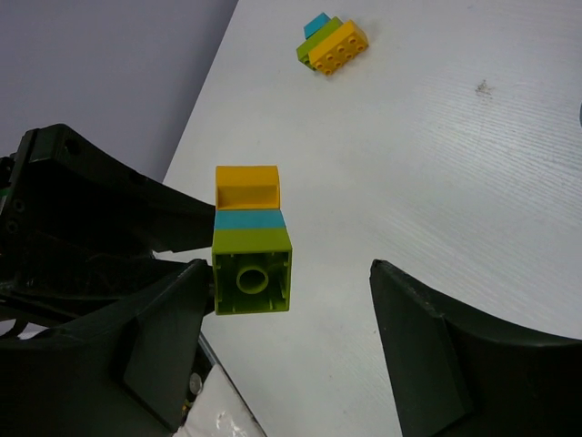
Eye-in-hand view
Input: Looking through the camera, which side of the yellow brick at (342,45) does the green brick at (251,259) not sit on, right or left?
Output: right
Input: If the yellow brick at (342,45) and the small cyan-blue plastic toy brick at (245,218) were packed into a tray keeping their left-to-right order from the photo, which end would the small cyan-blue plastic toy brick at (245,218) go in, right or left?
Output: left
Input: First claim: the small cyan-blue plastic toy brick at (245,218) is nearer the camera than the yellow brick at (342,45). Second claim: the yellow brick at (342,45) is nearer the camera than the small cyan-blue plastic toy brick at (245,218). Which is false, the first claim or the second claim?
Output: the second claim
Input: Would it be a mistake to say the small cyan-blue plastic toy brick at (245,218) is farther from the camera than the yellow brick at (342,45)?
Output: yes
